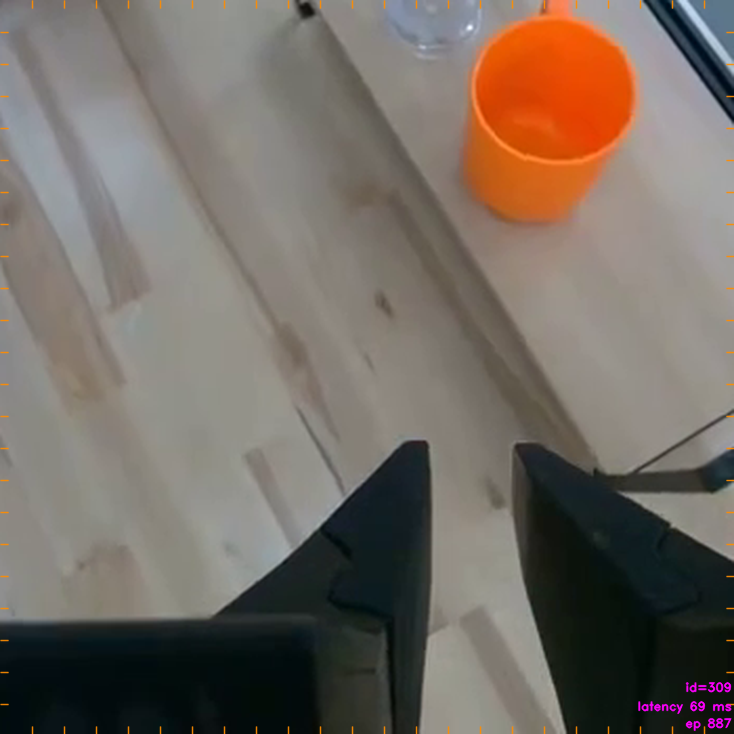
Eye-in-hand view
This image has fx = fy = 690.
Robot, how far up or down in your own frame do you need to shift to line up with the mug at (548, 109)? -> Estimate: 1.9 inches up.
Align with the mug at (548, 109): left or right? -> Right, judging by the image.
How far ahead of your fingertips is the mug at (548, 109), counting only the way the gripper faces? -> Approximately 13.2 inches.
